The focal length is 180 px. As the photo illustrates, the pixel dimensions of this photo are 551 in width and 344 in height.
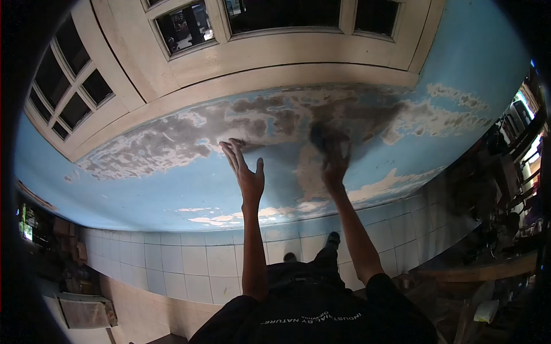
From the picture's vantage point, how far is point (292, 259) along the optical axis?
137.5 centimetres

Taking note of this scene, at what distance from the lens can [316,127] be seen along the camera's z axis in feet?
1.379

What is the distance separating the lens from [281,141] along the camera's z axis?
0.462 m

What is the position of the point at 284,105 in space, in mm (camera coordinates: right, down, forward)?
(0, -147, 349)

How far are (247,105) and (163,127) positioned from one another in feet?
0.684

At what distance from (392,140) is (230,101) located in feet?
1.683

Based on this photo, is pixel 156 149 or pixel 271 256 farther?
pixel 271 256

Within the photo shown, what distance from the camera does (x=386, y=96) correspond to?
330mm

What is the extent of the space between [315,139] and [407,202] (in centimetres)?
175.4

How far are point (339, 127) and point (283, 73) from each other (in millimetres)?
220

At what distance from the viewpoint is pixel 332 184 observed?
1.616 feet

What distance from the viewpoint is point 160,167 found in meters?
0.479

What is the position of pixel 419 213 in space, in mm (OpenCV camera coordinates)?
(1451, 410, 1465)

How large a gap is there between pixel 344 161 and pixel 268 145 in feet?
0.728

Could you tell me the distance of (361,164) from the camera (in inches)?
26.25

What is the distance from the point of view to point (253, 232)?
0.425 meters

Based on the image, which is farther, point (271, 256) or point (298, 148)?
point (271, 256)

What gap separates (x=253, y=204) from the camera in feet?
1.402

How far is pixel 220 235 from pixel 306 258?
0.833 metres

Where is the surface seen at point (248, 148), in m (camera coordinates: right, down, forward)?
(-0.104, -0.077, 0.483)

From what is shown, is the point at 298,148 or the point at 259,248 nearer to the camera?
the point at 259,248
